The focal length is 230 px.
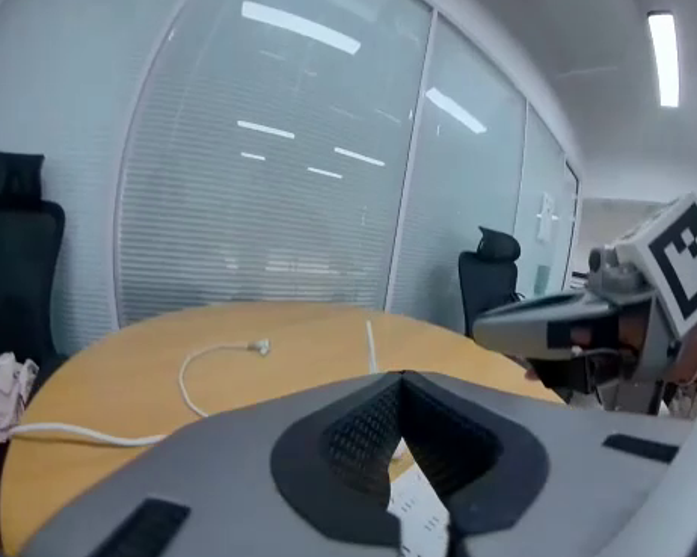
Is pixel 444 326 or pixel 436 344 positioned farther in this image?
pixel 444 326

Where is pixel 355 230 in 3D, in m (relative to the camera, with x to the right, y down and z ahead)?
(0.024, -0.196, 0.915)

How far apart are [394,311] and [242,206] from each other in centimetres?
77.3

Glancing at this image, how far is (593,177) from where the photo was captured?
1789 mm

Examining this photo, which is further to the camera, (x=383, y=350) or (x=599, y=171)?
(x=599, y=171)

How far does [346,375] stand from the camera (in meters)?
0.45

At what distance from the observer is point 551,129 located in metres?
1.33

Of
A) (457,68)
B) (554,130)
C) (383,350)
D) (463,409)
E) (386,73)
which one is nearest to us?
(463,409)

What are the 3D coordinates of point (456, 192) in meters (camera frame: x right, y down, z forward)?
(0.555, -0.456, 1.049)

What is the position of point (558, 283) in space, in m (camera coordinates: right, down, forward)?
(2.628, 0.106, 2.113)

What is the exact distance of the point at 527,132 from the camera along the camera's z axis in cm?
120.0

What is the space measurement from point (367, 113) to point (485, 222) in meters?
0.93

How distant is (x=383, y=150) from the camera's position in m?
0.86

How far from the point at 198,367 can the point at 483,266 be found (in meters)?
1.12

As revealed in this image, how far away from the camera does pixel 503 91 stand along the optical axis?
1006mm

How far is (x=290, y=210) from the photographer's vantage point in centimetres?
80.9

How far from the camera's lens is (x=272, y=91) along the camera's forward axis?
65.7 centimetres

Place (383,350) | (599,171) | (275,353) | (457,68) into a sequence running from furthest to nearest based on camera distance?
(599,171), (457,68), (383,350), (275,353)

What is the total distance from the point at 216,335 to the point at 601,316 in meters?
0.66

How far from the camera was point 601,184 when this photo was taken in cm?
171.6

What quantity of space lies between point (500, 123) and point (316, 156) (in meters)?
1.25

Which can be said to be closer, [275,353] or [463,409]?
[463,409]

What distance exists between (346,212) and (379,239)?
0.625 ft
